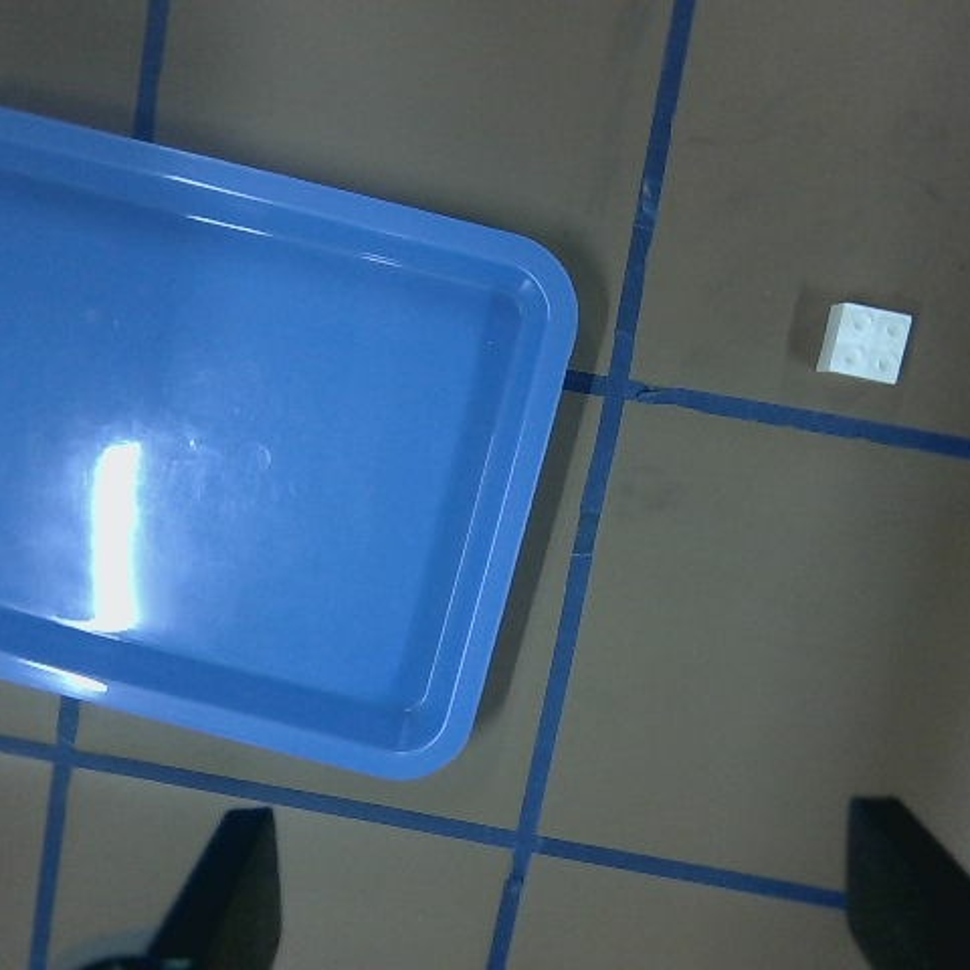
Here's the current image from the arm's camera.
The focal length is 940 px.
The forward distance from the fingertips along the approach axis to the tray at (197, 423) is 316 mm.
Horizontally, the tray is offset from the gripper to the left.
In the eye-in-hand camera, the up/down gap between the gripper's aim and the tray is 54 mm up.
